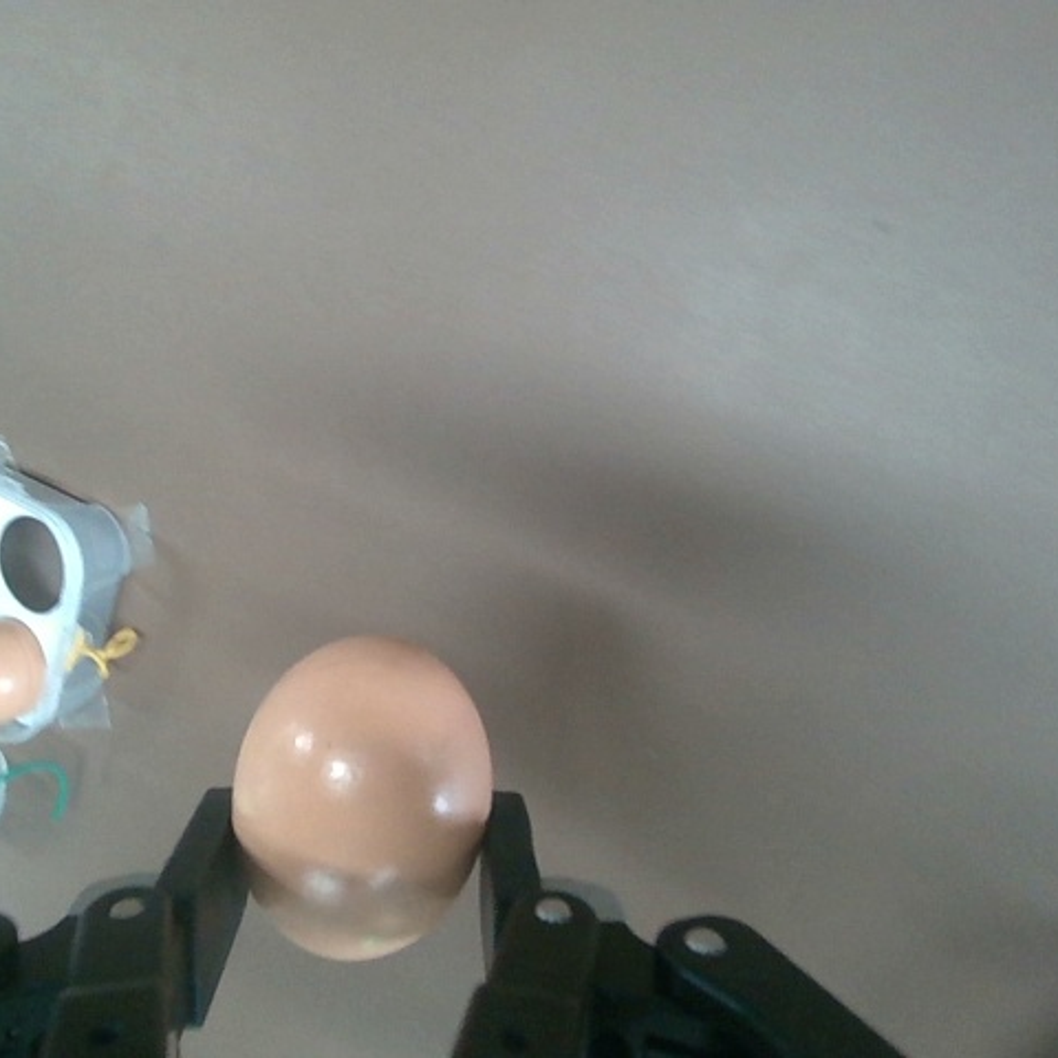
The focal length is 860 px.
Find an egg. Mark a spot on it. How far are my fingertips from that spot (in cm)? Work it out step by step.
Where the fingertips would meet: pixel (368, 843), depth ≈ 16.4 cm
Egg: pixel (362, 781), depth ≈ 13.8 cm
Forward = object depth − fingertip depth = 13.8 − 16.4 = -2.6 cm
Right of the fingertips ≈ 0.1 cm
Down from the fingertips ≈ -1.9 cm
Total distance = √(forward² + right² + down²) = √((-2.6)² + 0.1² + (-1.9)²) = 3.2 cm
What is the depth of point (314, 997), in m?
0.361
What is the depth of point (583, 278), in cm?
28.1
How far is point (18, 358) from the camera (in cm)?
36.3
